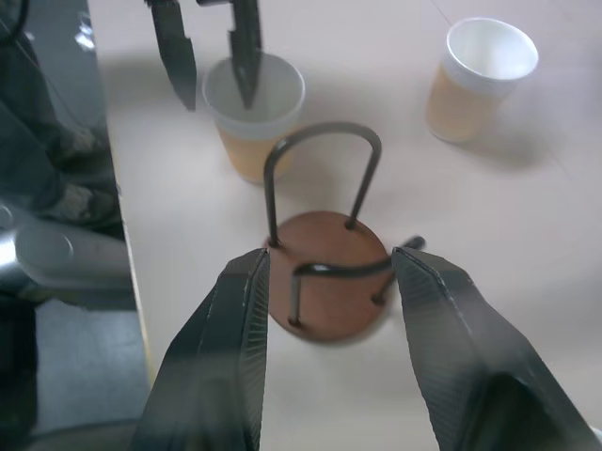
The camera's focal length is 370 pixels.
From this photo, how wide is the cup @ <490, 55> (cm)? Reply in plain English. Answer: For the cup @ <490, 55>, the width is 6.0 cm.
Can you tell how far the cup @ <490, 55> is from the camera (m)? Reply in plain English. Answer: The estimated depth of the cup @ <490, 55> from the camera is 0.316 m.
